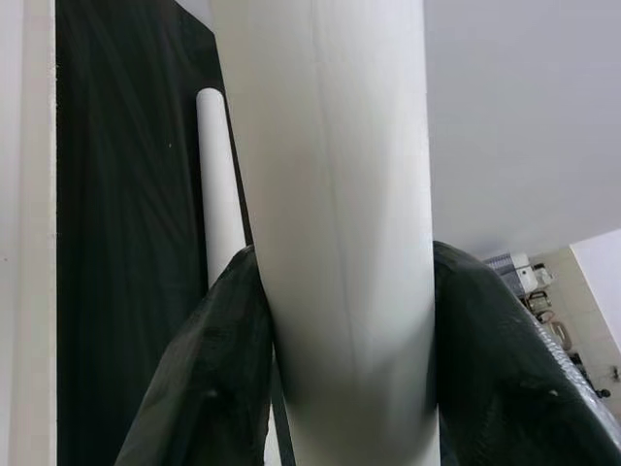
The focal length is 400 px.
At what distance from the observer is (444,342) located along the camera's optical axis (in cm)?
6.9

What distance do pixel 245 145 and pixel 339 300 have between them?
0.096ft

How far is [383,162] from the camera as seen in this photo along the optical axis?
6.0 centimetres

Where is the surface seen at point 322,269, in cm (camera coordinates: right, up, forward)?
(0.1, -0.6, 6.2)

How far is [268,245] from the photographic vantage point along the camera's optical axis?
0.218 feet

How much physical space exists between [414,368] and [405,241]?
23mm

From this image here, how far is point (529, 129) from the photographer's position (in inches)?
34.27

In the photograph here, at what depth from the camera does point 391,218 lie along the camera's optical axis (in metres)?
0.061

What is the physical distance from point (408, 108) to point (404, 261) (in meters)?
0.024

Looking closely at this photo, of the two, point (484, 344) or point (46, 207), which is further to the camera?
point (46, 207)

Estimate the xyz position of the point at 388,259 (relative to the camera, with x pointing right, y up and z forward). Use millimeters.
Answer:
(11, -5, 62)

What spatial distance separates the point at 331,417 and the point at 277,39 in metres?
0.064

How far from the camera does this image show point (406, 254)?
0.063 m

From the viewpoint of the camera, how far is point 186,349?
61mm

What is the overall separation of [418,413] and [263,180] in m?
0.050

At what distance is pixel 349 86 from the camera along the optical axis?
57 mm

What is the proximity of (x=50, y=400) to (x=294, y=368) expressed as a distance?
176 mm

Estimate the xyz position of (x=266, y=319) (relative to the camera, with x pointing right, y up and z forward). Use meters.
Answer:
(-0.009, -0.016, 0.070)

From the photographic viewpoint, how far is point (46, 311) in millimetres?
209

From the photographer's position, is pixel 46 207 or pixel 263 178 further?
pixel 46 207

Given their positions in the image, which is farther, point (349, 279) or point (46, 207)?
point (46, 207)
